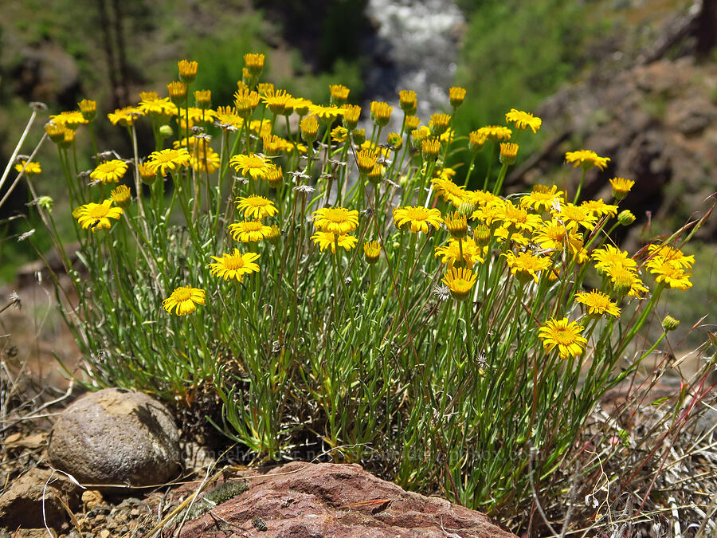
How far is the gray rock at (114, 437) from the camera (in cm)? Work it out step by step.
Opposite edges: (50, 439), (179, 439)
True span: about 7.0 cm
Span in the image = 179 - 50 = 129 px
Focal length: about 680 px
Depth = focal length * true span / span in the image = 680 * 7.0 / 129 = 36.9 cm
